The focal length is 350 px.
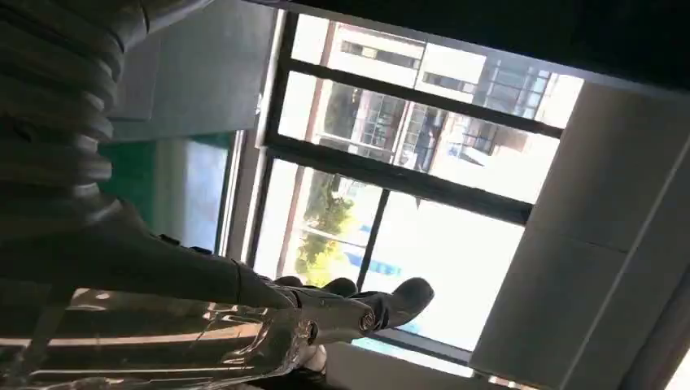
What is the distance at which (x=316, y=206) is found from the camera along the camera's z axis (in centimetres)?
288.0

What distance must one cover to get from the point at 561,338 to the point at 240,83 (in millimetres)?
2975

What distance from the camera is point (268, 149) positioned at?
2743 mm

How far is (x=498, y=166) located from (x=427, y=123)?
0.61m

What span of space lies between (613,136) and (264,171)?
7.951ft

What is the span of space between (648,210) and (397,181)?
167.4 cm

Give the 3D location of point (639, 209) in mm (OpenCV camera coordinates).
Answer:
(1955, 76, 2315)

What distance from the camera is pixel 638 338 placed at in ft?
8.30

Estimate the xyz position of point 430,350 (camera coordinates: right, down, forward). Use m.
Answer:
(0.689, 1.254, 2.869)

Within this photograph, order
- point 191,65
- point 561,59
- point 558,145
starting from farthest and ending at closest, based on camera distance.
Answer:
point 558,145
point 191,65
point 561,59

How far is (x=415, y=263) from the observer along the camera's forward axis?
9.363 ft

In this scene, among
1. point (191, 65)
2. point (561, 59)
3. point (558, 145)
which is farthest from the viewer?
point (558, 145)

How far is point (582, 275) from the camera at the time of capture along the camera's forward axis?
2489 mm

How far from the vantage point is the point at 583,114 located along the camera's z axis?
88.74 inches

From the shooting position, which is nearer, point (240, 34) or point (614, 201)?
point (240, 34)

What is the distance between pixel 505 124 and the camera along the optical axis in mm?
2511

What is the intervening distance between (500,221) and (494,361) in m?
1.13

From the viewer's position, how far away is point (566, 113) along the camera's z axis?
7.957 feet

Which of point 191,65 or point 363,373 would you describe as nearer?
point 191,65

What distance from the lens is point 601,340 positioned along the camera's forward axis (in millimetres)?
2576

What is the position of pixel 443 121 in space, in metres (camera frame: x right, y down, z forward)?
(0.716, -0.563, 2.591)

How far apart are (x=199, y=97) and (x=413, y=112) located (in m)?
2.26

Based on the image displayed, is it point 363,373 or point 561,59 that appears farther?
point 363,373
